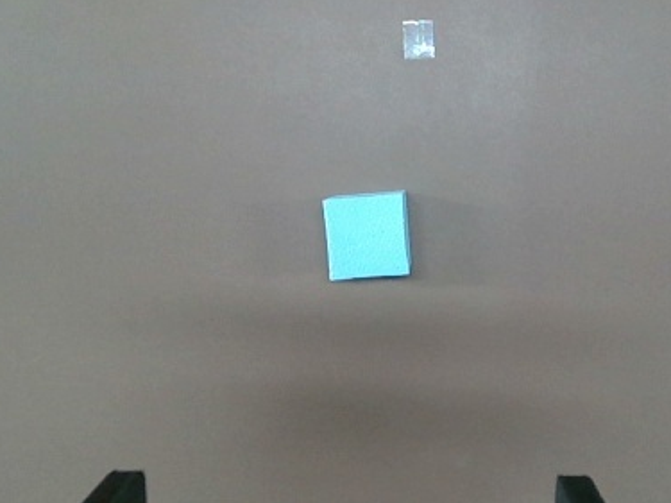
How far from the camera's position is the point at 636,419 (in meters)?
0.56

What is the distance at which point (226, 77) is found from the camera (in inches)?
22.13

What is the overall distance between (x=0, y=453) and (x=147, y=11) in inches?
15.75

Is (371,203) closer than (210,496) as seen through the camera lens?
Yes

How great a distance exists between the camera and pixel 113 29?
56.8cm

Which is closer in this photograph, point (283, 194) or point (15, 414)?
point (283, 194)

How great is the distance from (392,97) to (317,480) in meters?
0.33

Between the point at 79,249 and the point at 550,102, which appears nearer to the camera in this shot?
the point at 550,102

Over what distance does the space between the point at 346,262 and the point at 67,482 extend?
328 mm

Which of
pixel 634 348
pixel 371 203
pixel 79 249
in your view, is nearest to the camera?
pixel 371 203

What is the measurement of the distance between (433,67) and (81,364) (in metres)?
0.39

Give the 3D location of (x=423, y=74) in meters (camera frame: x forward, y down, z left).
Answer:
(0.542, -0.141, -0.070)

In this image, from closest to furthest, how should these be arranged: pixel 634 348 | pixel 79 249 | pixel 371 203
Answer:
1. pixel 371 203
2. pixel 634 348
3. pixel 79 249

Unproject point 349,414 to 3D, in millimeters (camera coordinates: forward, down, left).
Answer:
(589, 136, -13)

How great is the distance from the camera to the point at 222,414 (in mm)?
603

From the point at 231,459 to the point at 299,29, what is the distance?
1.191ft

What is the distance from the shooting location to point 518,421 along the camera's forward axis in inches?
22.49

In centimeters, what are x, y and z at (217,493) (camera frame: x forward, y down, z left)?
(61.4, 20.7, 10.0)

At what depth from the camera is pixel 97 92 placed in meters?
0.58

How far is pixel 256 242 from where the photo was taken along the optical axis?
0.58 m

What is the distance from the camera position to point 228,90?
56.3 cm

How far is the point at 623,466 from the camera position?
56.5 centimetres

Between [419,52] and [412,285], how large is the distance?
18.7 cm
